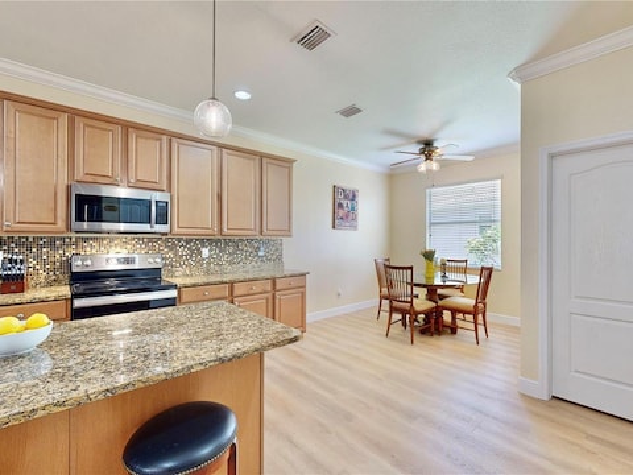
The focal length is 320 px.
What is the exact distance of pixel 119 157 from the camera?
2.97 metres

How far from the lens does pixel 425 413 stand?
2343 millimetres

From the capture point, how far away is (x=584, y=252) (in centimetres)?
236

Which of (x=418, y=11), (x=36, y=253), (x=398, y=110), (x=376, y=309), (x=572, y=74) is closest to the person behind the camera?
(x=418, y=11)

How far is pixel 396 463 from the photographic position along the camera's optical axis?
1839 millimetres

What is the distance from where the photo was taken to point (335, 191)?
5335 mm

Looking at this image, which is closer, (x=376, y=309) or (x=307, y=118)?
(x=307, y=118)

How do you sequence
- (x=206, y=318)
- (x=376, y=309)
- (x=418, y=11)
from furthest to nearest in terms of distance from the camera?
(x=376, y=309) → (x=418, y=11) → (x=206, y=318)

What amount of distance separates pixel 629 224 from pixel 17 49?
4.62 m

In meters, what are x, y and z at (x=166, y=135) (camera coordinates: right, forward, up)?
(-1.49, 3.24, 1.02)

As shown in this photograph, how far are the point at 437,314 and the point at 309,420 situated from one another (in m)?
2.58

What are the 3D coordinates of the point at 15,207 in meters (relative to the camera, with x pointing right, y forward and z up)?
(-2.30, 2.52, 0.23)

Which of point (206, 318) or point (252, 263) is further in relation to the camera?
point (252, 263)

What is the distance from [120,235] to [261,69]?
2.00 metres

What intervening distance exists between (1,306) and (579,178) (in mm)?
4269

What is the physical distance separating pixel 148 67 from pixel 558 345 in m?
4.03

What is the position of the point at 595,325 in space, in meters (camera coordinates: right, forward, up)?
(2.09, 2.32, -0.66)

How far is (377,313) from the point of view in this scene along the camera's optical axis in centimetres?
531

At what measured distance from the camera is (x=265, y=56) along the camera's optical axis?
98.5 inches

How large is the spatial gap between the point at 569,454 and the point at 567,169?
1.98 meters

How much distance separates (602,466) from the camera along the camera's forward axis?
1750 mm

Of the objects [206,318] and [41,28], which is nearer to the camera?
[206,318]

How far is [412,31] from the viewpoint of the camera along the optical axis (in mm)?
2146
